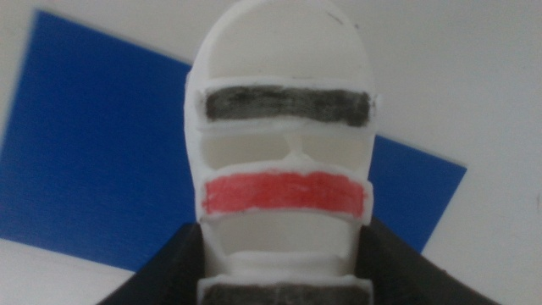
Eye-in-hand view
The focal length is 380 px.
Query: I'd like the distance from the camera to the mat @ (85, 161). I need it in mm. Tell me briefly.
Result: 172mm or so.
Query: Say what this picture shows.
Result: It shows a white rounded piece with coloured bands in front of a blue rectangle on a pale surface.
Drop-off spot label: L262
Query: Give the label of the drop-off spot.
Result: L262
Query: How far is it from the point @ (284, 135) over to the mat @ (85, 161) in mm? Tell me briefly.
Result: Approximately 119mm.
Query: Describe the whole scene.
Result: A white, rounded piece with dark and red bands across it fills the middle of the view, with dark parts at the bottom edge. Behind it, a flat-looking blue rectangle lies at an angle on a pale surface. The picture is somewhat blurry.
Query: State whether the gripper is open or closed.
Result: It can't be told clearly from this view.
